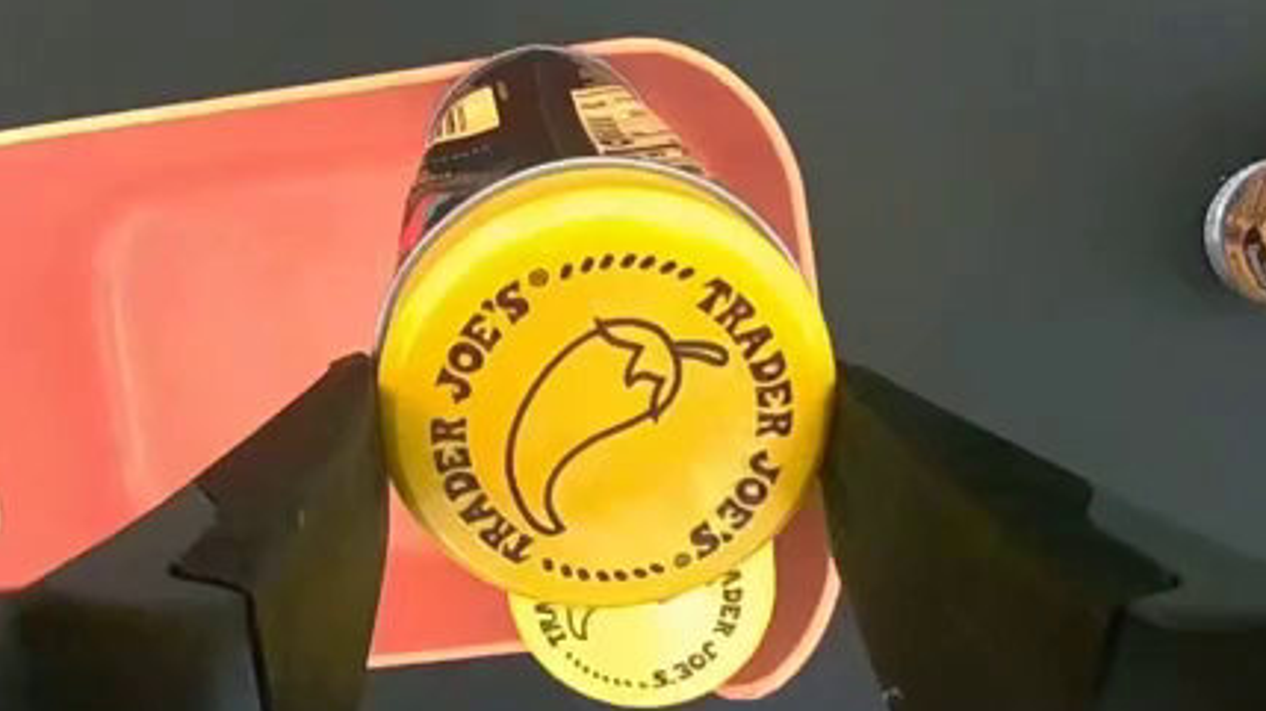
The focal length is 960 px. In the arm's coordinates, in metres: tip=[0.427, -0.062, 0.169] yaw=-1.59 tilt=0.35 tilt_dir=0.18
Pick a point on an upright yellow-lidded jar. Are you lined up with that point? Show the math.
Upright yellow-lidded jar: pixel (606, 417)
Where the gripper would land: (612, 404)
Offset right in the image ~ -0.001 m
Offset up in the image ~ 0.001 m
Image right, in the arm's axes = (cos(yaw), sin(yaw)) = (cos(-1.59), sin(-1.59)) = (-0.019, -1.000)
Image up, in the arm's axes = (-sin(yaw), cos(yaw)) = (1.000, -0.019)
Move = offset right * image right + offset up * image up = -0.001 * (-0.019, -1.000) + 0.001 * (1.000, -0.019) = (0.001, 0.001) m
Target = tip + move = (0.427, -0.062) + (0.001, 0.001) = (0.428, -0.061) m
Length of the move = sqrt(0.001**2 + 0.001**2) = 0.001 m
Lined up (within 0.02 m)? 0.001 < 0.02, so yes
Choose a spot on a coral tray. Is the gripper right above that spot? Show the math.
Coral tray: pixel (163, 302)
Where the gripper would land: (612, 404)
Offset right in the image ~ -0.128 m
Offset up in the image ~ -0.001 m
Image right, in the arm's axes = (cos(yaw), sin(yaw)) = (cos(-1.59), sin(-1.59)) = (-0.019, -1.000)
Image up, in the arm's axes = (-sin(yaw), cos(yaw)) = (1.000, -0.019)
Move = offset right * image right + offset up * image up = -0.128 * (-0.019, -1.000) + (-0.001) * (1.000, -0.019) = (0.001, 0.128) m
Target = tip + move = (0.427, -0.062) + (0.001, 0.128) = (0.428, 0.066) m
Length of the move = sqrt(0.001**2 + 0.128**2) = 0.128 m
Lined up (within 0.02 m)? 0.128 >= 0.02, so no
